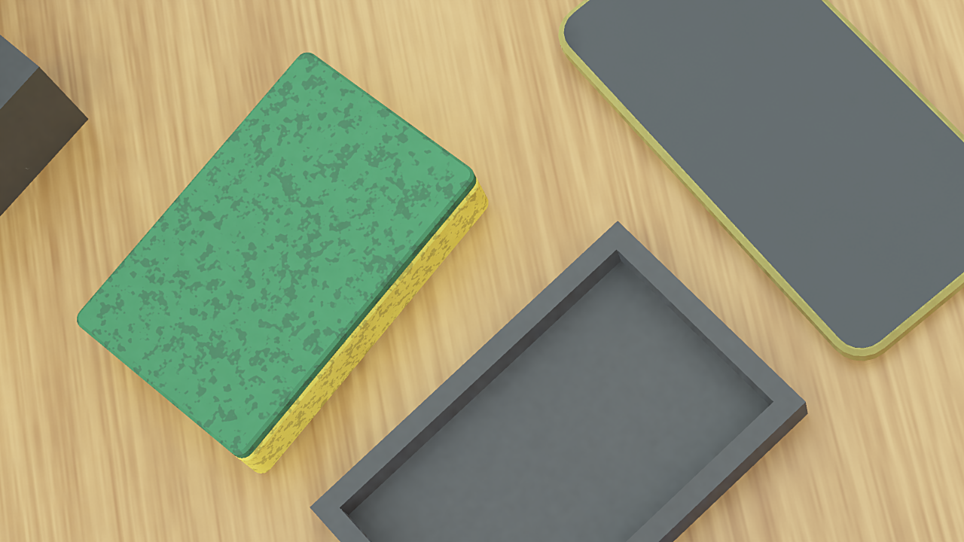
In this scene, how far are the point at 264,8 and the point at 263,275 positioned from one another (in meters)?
0.108

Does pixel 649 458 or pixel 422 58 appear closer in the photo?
pixel 649 458

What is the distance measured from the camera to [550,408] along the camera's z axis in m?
0.631

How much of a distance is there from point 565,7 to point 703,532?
0.587 ft

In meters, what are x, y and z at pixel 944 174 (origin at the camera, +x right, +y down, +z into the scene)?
(0.139, -0.029, 0.626)

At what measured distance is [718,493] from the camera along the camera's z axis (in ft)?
2.004

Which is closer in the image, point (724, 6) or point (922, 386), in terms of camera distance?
point (922, 386)

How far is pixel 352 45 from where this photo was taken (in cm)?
68.7

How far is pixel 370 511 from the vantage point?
63.2 centimetres

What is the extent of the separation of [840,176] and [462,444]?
0.141 metres

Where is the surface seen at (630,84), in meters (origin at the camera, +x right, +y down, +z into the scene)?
(0.047, -0.059, 0.655)

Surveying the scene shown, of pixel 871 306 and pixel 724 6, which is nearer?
pixel 871 306

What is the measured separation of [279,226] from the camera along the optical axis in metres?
0.642

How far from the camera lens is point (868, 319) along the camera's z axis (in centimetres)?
61.6

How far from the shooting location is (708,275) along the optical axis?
0.638m

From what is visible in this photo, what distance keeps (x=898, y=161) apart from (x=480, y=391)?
5.69 inches

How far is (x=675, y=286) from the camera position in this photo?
0.625m
